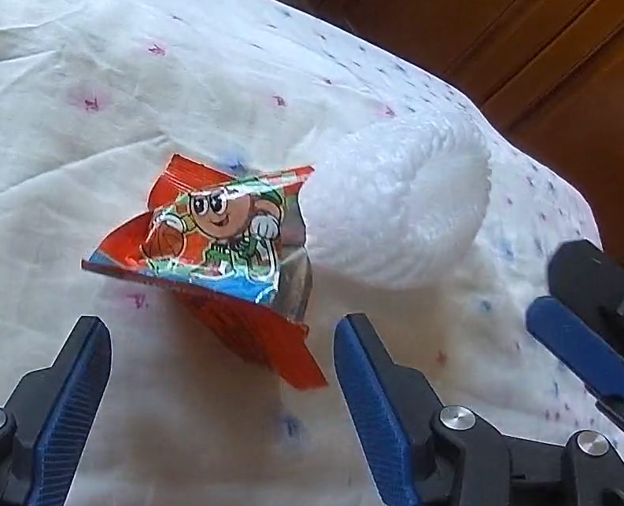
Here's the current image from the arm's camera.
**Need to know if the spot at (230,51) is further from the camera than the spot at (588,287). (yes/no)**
Yes.

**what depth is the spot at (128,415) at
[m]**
About 0.122 meters.

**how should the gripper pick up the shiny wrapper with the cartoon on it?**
gently, without squeezing hard

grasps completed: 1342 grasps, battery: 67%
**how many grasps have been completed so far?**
1342 grasps have been completed so far.

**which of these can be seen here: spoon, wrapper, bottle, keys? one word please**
wrapper

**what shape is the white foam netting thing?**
rounded, like a short tube

